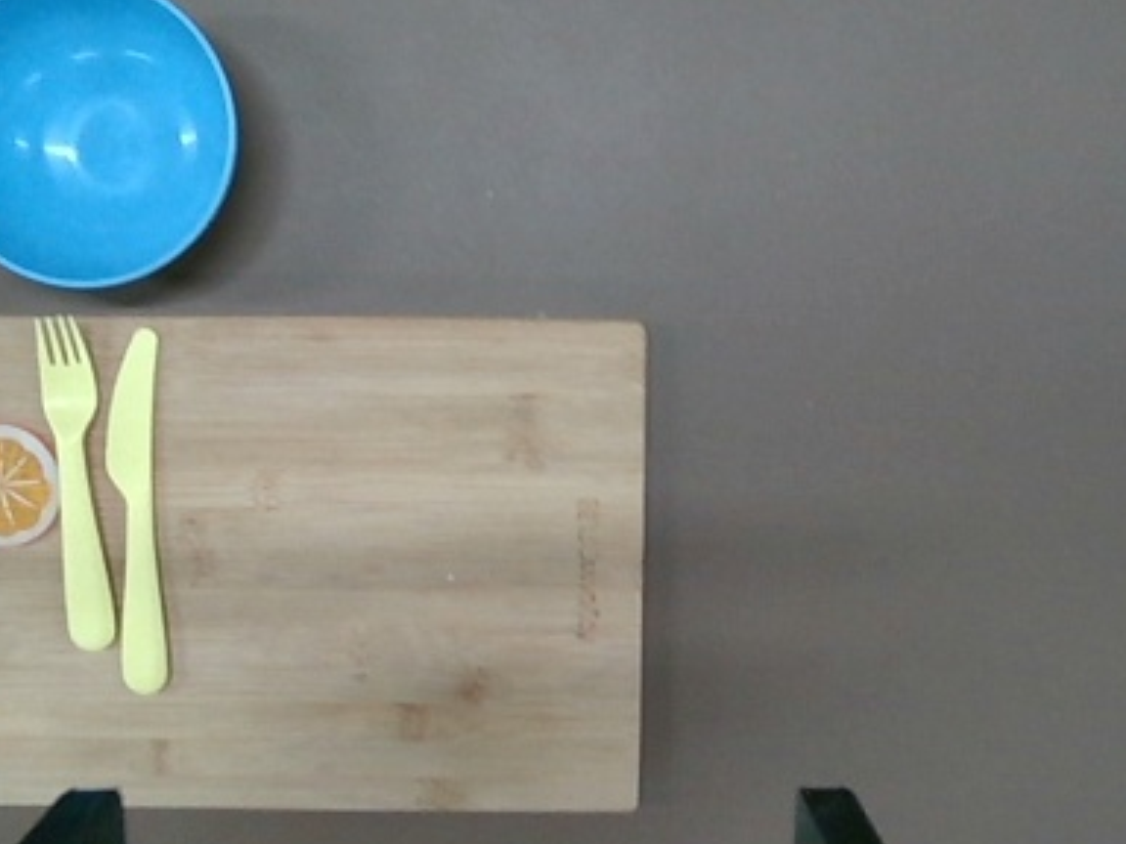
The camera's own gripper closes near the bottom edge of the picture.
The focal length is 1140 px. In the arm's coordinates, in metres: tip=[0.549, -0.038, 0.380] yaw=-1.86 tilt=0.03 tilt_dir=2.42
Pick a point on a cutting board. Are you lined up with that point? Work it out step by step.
Cutting board: pixel (403, 496)
Where the gripper would land: (521, 429)
Error right in the image ≈ -0.057 m
Error up in the image ≈ -0.030 m
Image right, in the arm's axes = (cos(yaw), sin(yaw)) = (cos(-1.86), sin(-1.86)) = (-0.285, -0.958)
Image up, in the arm's axes = (-sin(yaw), cos(yaw)) = (0.958, -0.285)
Move = error right × image right + error up × image up = -0.057 × (-0.285, -0.958) + (-0.030) × (0.958, -0.285) = (-0.012, 0.063) m
New position = tip + move = (0.549, -0.038) + (-0.012, 0.063) = (0.537, 0.025) m
Length of the move = √((-0.012)² + 0.063²) = 0.064 m
Lined up (within 0.02 m)? 0.064 ≥ 0.02, so no
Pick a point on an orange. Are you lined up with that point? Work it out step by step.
Orange: pixel (1, 473)
Where the gripper would land: (521, 429)
Error right in the image ≈ -0.245 m
Error up in the image ≈ -0.014 m
Image right, in the arm's axes = (cos(yaw), sin(yaw)) = (cos(-1.86), sin(-1.86)) = (-0.285, -0.958)
Image up, in the arm's axes = (-sin(yaw), cos(yaw)) = (0.958, -0.285)
Move = error right × image right + error up × image up = -0.245 × (-0.285, -0.958) + (-0.014) × (0.958, -0.285) = (0.056, 0.239) m
New position = tip + move = (0.549, -0.038) + (0.056, 0.239) = (0.605, 0.201) m
Length of the move = √(0.056² + 0.239²) = 0.245 m
Lined up (within 0.02 m)? 0.245 ≥ 0.02, so no
